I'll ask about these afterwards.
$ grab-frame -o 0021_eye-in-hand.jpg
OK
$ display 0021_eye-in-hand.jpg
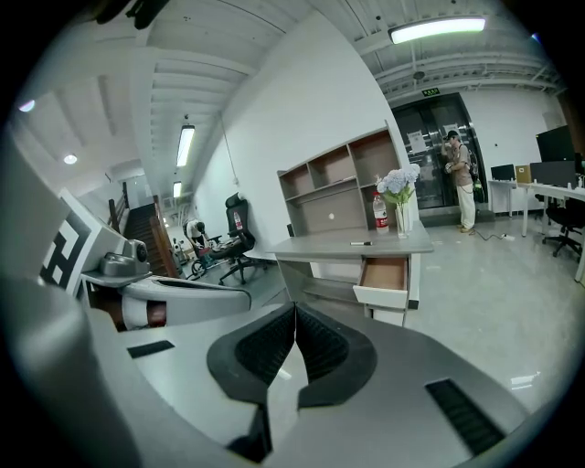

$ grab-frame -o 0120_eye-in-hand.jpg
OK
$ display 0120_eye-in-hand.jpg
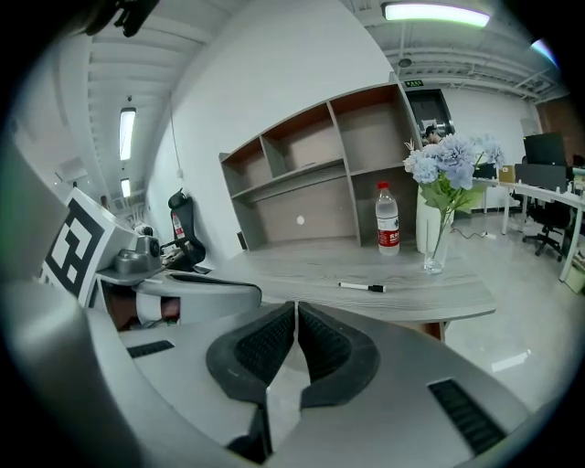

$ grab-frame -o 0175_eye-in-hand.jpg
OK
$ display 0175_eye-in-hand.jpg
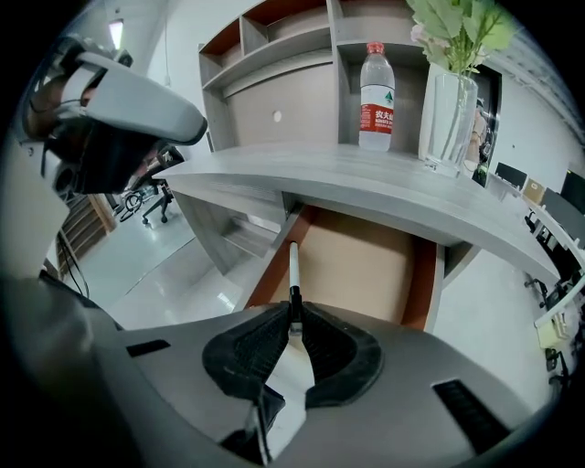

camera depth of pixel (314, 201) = 165 millimetres
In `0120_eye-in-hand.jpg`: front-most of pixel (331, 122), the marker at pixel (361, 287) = The marker at pixel (361, 287)
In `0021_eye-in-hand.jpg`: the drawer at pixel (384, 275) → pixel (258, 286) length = 1293 millimetres
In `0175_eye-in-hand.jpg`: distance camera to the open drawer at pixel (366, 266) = 175 millimetres
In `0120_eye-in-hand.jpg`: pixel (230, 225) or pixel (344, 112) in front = Pixel (344, 112)
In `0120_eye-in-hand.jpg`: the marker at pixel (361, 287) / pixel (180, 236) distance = 1367 millimetres
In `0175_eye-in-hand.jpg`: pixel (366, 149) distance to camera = 225 millimetres
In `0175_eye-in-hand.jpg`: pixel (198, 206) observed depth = 585 millimetres
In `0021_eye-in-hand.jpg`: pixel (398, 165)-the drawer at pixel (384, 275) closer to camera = The drawer at pixel (384, 275)
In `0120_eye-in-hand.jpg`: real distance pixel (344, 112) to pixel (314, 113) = 127 millimetres
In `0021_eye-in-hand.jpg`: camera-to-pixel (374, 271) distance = 577 millimetres
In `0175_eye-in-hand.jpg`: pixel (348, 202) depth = 76 millimetres
